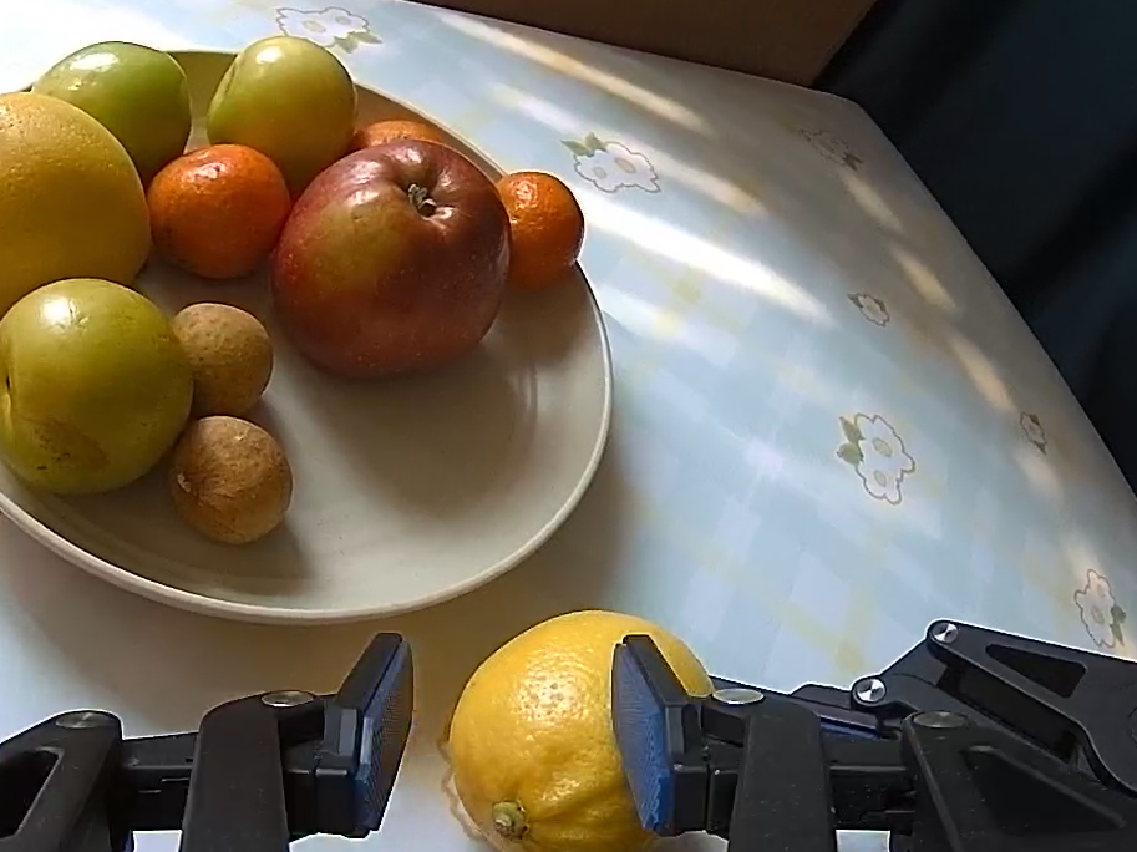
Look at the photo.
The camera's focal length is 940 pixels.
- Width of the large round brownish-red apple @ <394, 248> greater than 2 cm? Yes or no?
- yes
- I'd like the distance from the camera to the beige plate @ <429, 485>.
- 24.4 cm
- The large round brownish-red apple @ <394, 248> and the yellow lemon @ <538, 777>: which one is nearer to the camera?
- the yellow lemon
